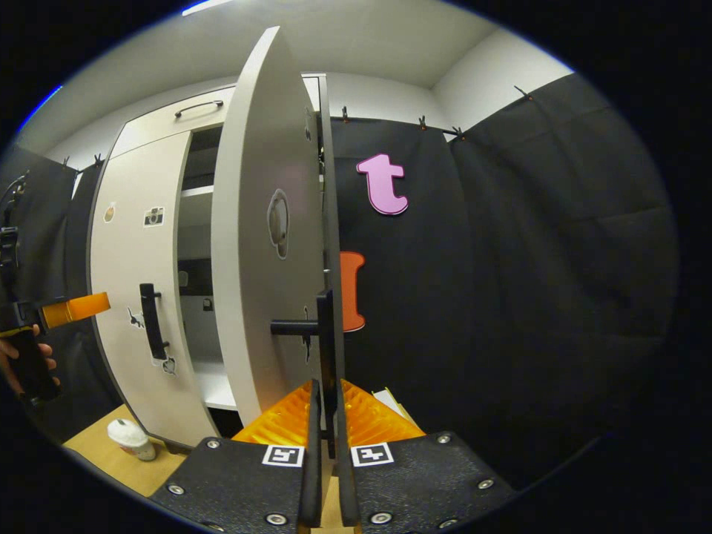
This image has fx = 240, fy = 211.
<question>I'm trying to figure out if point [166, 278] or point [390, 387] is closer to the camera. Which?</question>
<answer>point [166, 278]</answer>
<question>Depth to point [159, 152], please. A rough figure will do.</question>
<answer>Looks like 23 cm.</answer>
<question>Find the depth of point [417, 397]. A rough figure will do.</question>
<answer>Looks like 70 cm.</answer>
